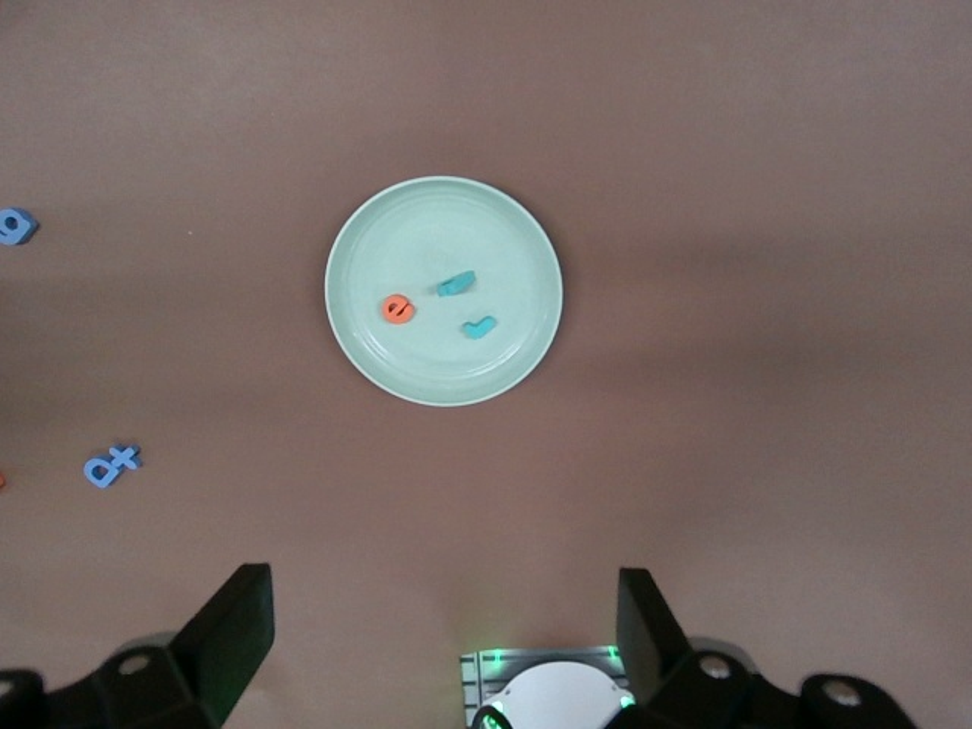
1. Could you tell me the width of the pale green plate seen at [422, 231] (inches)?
Around 7.7 in
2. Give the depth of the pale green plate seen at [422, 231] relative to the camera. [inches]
Around 19.3 in
